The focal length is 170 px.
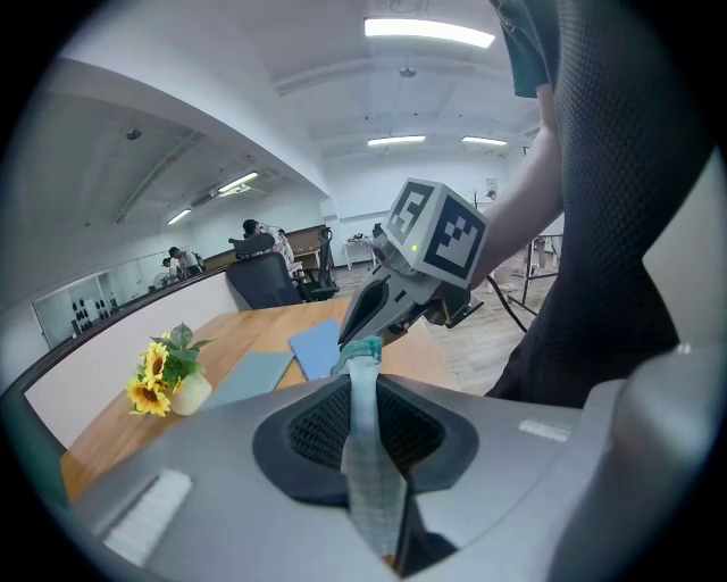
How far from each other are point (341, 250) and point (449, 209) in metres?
4.332

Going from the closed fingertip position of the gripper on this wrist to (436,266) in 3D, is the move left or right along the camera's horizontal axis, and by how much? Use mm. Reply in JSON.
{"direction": "right", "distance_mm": 46}

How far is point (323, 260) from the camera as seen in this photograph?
179.4 cm

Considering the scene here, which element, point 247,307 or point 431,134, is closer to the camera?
point 247,307

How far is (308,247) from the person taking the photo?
12.498 ft

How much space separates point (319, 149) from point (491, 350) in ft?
14.993

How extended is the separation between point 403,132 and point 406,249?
4198 millimetres

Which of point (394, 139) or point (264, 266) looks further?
point (394, 139)

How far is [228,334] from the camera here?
54.5 centimetres

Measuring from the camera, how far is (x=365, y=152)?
3438 millimetres

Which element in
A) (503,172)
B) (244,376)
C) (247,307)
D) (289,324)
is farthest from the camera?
(503,172)

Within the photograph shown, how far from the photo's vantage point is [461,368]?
117.0 centimetres

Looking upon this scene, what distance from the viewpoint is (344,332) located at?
19.4cm

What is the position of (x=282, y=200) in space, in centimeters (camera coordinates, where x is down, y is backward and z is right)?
(-224.3, -381.5, -206.2)

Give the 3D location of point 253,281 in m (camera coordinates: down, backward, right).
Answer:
(-0.052, -1.019, -0.727)

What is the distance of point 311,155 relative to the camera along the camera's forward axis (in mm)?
2668

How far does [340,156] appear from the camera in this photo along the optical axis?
11.411ft

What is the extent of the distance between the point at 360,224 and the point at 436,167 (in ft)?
7.750

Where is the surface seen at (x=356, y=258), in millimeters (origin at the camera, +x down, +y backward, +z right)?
(-798, -4416, -202)

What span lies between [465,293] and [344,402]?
0.436 feet

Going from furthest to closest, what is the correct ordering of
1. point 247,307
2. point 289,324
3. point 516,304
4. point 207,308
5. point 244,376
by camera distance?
point 516,304 > point 247,307 > point 207,308 > point 289,324 > point 244,376

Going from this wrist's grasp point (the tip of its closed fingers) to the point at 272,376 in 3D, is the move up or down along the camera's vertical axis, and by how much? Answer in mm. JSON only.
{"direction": "down", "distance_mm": 143}

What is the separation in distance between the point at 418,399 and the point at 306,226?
4.536 meters

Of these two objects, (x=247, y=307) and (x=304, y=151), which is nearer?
(x=247, y=307)

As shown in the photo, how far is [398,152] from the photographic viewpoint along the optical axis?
11.151ft

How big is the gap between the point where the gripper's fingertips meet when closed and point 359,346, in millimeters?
18

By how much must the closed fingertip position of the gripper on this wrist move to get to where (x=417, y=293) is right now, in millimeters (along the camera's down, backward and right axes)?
(-49, -33, 38)
